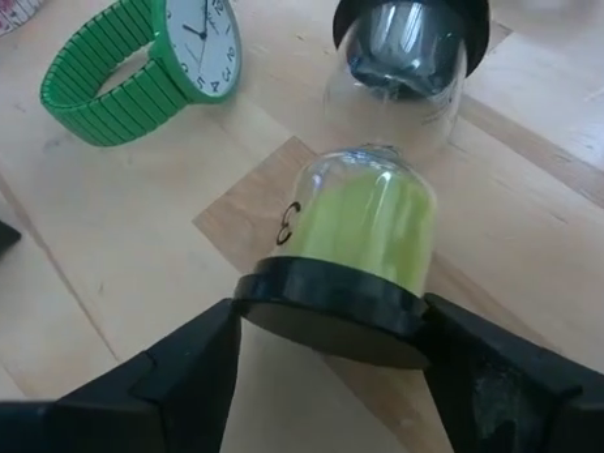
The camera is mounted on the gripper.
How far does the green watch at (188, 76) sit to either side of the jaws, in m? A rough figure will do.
0.04 m to the left
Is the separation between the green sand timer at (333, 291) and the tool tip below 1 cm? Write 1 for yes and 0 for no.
0
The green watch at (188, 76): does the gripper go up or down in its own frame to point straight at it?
up
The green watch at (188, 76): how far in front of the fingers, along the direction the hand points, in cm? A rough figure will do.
roughly 4 cm
